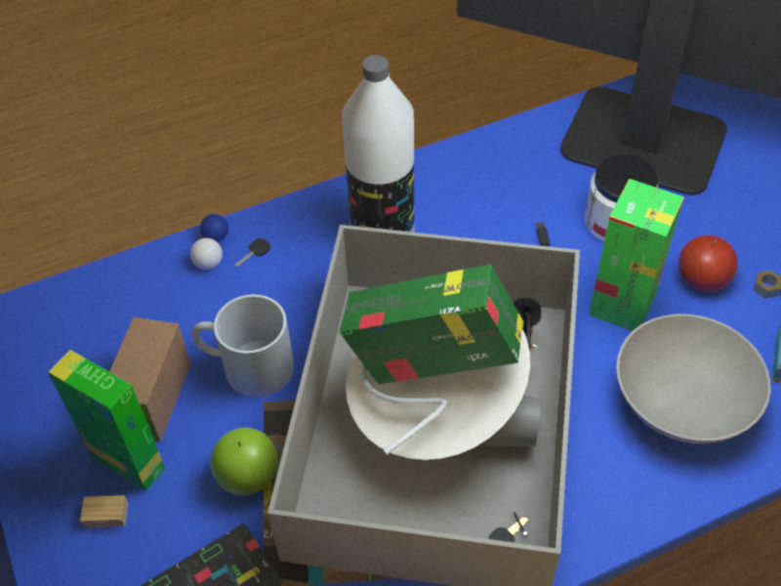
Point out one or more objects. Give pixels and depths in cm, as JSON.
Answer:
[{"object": "USB stick", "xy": [542, 234], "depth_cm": 144.5}, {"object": "key", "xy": [256, 250], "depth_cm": 144.7}]

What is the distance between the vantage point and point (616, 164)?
1406mm

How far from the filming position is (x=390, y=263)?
135.3cm

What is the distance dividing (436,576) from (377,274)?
1.367ft

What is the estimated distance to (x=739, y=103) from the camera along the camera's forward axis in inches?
63.51

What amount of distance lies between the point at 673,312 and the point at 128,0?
2302 millimetres

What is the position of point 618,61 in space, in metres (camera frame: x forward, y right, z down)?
(2.922, 0.638, -0.649)

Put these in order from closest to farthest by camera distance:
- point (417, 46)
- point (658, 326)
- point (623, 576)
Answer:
point (658, 326)
point (623, 576)
point (417, 46)

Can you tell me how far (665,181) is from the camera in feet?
4.926

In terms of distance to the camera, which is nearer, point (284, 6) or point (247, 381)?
point (247, 381)

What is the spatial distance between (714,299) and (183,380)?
2.299ft

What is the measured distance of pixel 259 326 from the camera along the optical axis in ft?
4.361

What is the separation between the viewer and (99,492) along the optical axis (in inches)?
48.34

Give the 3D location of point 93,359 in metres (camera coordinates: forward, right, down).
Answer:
(1.344, -0.383, 0.086)

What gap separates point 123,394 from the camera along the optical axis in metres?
1.093

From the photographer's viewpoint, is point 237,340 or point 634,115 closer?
point 237,340

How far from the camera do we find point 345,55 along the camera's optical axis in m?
2.963

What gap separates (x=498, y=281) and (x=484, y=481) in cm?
25.4
